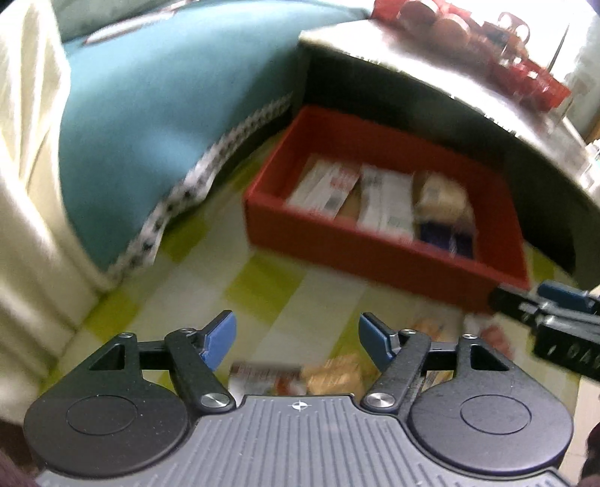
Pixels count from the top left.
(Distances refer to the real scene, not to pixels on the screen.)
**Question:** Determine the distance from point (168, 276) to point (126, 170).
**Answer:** roughly 0.116m

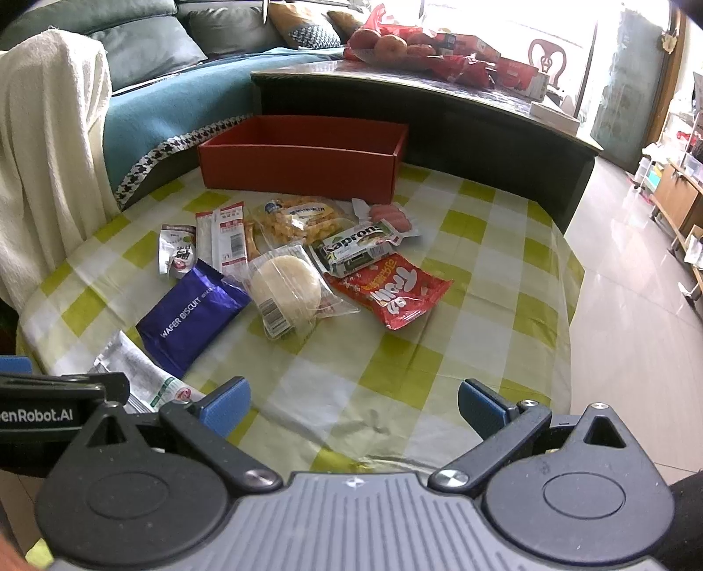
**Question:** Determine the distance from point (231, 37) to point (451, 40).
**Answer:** roughly 0.949m

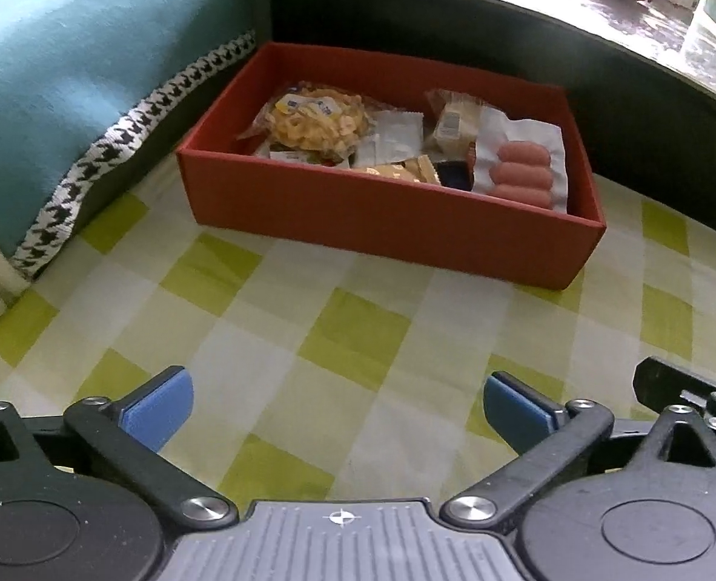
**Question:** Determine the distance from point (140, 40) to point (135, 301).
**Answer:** roughly 0.198m

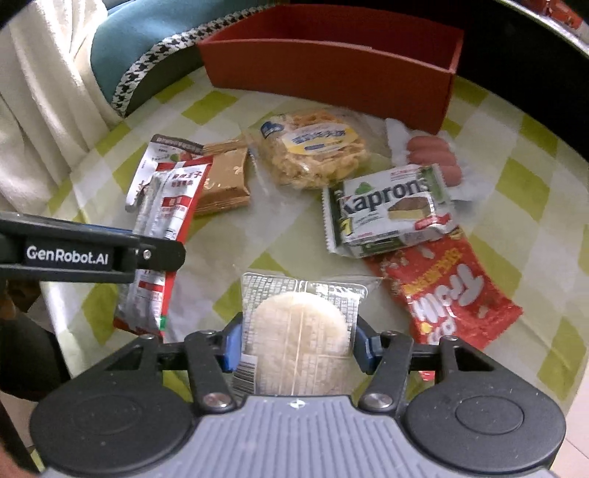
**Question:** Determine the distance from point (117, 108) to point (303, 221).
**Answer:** roughly 0.314m

